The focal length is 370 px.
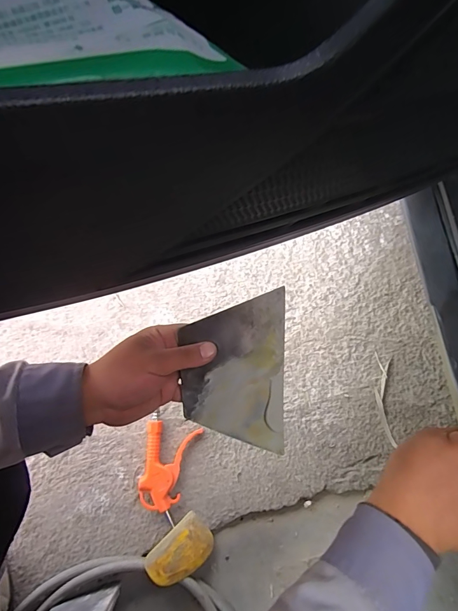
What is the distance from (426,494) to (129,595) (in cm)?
50.4

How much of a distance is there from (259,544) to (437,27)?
0.653 m

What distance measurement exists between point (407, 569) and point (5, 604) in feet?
1.878

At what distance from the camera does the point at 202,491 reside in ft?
1.931

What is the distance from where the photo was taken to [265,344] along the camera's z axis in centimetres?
36.7

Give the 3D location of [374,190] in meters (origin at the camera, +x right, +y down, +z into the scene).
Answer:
(0.090, -0.070, 0.226)

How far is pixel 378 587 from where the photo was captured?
235mm

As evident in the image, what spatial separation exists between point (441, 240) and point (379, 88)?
329mm

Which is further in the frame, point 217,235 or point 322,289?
point 322,289

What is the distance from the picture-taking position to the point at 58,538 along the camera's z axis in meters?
0.571

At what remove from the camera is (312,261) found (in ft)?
2.363

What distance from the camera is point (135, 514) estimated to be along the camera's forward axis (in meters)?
0.582

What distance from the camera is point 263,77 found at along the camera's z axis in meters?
0.112

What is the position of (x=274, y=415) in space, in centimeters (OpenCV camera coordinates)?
(4.9, 11.6, 38.0)

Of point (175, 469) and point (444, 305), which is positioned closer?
point (444, 305)

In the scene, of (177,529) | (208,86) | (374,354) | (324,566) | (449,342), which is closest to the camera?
(208,86)

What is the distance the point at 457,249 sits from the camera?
0.392m

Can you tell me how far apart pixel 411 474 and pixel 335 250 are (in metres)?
0.515

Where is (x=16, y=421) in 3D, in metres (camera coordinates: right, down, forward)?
(-0.181, 0.100, 0.323)

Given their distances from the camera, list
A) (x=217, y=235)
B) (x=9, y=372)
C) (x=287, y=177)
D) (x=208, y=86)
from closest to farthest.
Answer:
(x=208, y=86) → (x=287, y=177) → (x=217, y=235) → (x=9, y=372)

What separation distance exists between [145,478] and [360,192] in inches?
21.15

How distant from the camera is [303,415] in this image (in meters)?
0.620

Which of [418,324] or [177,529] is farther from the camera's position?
[418,324]
